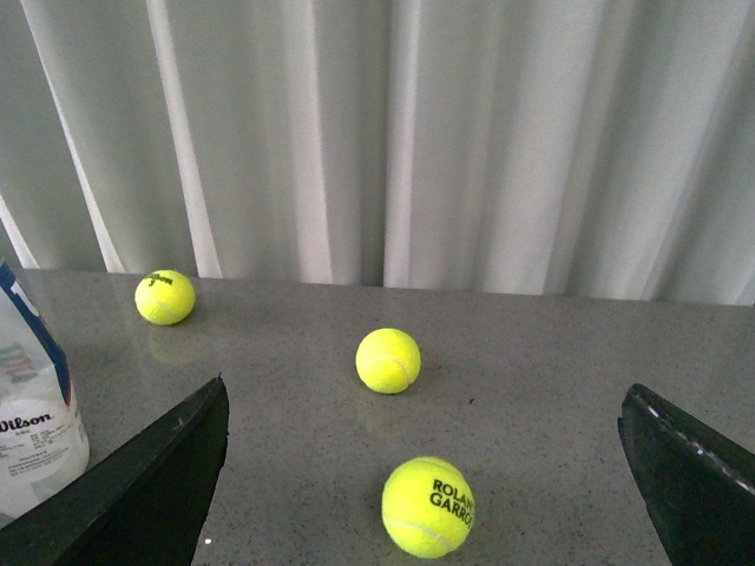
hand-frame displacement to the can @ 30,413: left 25 centimetres / down 17 centimetres / forward 16 centimetres
